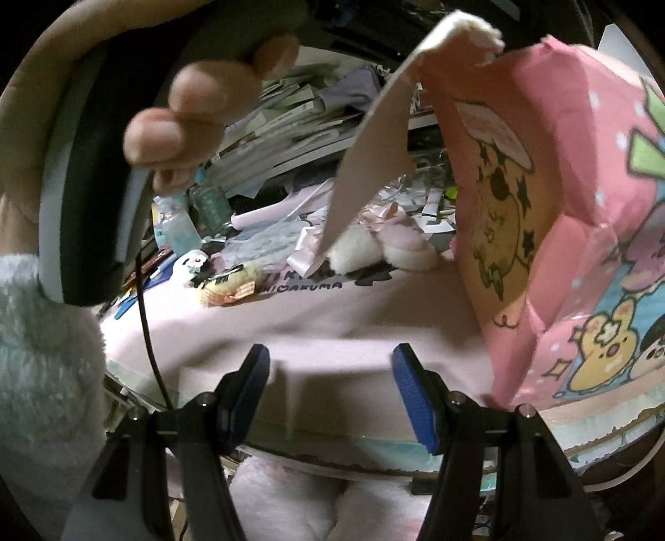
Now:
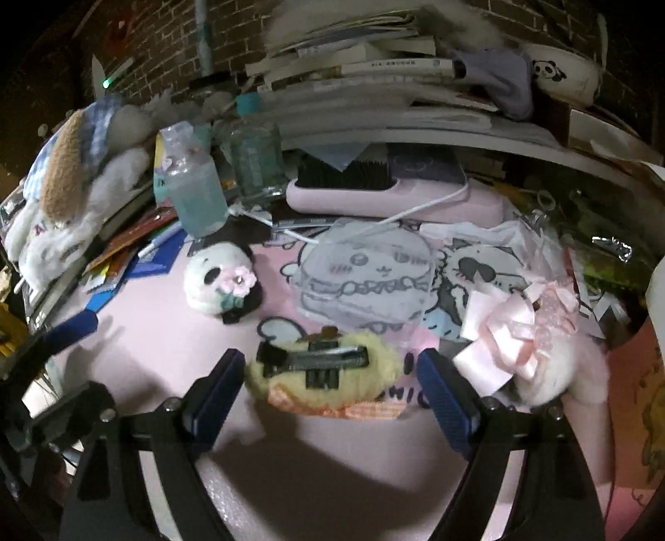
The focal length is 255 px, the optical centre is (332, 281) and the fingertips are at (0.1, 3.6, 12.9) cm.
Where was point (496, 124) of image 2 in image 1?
[344, 131]
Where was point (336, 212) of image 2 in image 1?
[259, 223]
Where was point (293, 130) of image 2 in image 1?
[230, 183]
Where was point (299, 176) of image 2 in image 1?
[236, 209]
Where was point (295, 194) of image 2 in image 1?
[236, 219]
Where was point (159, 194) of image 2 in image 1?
[159, 241]
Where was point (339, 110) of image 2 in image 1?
[254, 162]
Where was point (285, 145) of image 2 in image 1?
[229, 194]
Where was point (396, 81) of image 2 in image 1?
[286, 129]
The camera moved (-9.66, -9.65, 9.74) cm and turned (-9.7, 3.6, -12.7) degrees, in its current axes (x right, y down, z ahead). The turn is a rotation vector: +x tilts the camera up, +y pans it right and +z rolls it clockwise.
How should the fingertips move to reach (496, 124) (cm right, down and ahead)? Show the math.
Same point in image 1: (344, 131)
Lens distortion: too large to triangulate
Depth by eye ≈ 15.9 cm
Right of the camera ≈ 14.7 cm
Down from the camera ≈ -14.0 cm
Offset = (right, down, depth) - fingertips = (14.7, -14.0, 15.9) - (0.1, 3.6, 12.9) = (14.6, -17.6, 3.0) cm
If I closed now, would that point be between the fingertips? no
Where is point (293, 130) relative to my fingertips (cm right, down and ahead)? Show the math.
Same point in image 1: (230, 183)
Lens distortion: too large to triangulate
Depth by eye ≈ 21.7 cm
Right of the camera ≈ -3.8 cm
Down from the camera ≈ -14.9 cm
Offset = (right, down, depth) - fingertips = (-3.8, -14.9, 21.7) - (0.1, 3.6, 12.9) = (-3.9, -18.5, 8.8) cm
If I closed now, would that point be between the fingertips? no
